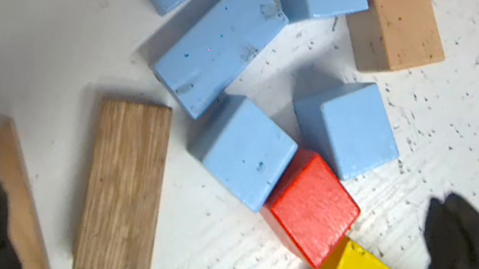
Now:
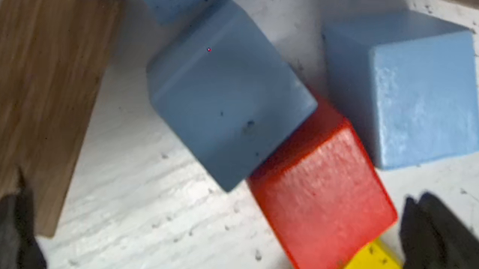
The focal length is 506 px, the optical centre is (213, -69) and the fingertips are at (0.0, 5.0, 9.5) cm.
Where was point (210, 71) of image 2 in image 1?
[232, 135]
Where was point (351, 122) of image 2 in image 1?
[320, 154]
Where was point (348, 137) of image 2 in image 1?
[320, 163]
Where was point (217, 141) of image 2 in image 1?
[243, 179]
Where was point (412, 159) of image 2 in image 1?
[362, 173]
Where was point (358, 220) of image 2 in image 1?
[339, 220]
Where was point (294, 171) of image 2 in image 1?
[292, 191]
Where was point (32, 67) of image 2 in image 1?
[122, 159]
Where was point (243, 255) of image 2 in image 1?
out of view
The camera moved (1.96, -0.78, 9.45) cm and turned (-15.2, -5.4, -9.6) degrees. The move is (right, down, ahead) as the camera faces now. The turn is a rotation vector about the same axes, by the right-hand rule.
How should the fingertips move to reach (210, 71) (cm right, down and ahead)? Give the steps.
Match in image 1: (232, 135)
Lens distortion: small, but non-square pixels can throw off triangulation
Depth ~ 11.9 cm
Right of the camera ~ -0.1 cm
Down from the camera ~ 3.1 cm
Offset = (right, down, depth) - fingertips = (-0.1, 3.1, 11.9) - (0.0, 5.0, 9.5) = (-0.1, -1.9, 2.4) cm
Is that point where the fingertips would close? no
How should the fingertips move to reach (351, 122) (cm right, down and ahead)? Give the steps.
Match in image 1: (320, 154)
Lens distortion: small, but non-square pixels can throw off triangulation
Depth ~ 13.9 cm
Right of the camera ~ 3.8 cm
Down from the camera ~ 4.9 cm
Offset = (right, down, depth) - fingertips = (3.8, 4.9, 13.9) - (0.0, 5.0, 9.5) = (3.8, -0.1, 4.4) cm
Is that point where the fingertips would close? no
